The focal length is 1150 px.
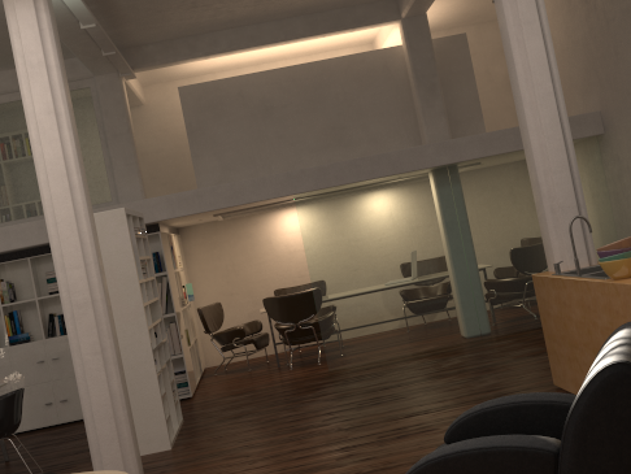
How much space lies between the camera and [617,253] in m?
9.02

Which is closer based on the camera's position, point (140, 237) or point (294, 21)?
point (140, 237)

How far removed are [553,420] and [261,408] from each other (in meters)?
8.20

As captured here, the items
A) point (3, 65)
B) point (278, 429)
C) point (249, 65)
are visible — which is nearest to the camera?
point (278, 429)

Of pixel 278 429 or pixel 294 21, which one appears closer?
pixel 278 429

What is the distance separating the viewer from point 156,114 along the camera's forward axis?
21320mm

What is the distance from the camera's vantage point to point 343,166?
16.6 m

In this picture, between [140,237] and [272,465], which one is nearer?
[272,465]

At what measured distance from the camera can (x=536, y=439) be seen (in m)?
5.67

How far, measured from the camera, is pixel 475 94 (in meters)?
18.2

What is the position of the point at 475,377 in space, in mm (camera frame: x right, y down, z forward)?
(1874, 1636, 13475)

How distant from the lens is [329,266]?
17.0m

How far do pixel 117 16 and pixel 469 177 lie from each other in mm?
5664

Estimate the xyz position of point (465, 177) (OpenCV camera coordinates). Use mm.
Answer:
(2235, -892, 17113)

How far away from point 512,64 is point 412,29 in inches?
252

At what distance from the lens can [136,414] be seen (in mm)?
12673

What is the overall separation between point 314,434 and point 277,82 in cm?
769

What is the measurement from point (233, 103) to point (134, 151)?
1763 mm

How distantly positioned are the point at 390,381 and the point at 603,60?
5.60 meters

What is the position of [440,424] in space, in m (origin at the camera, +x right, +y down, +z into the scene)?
(1.19, 1.77, 10.96)

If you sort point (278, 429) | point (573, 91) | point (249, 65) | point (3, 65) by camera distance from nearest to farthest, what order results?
point (278, 429) → point (3, 65) → point (573, 91) → point (249, 65)

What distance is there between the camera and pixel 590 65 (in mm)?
16884

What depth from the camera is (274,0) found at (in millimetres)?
16043
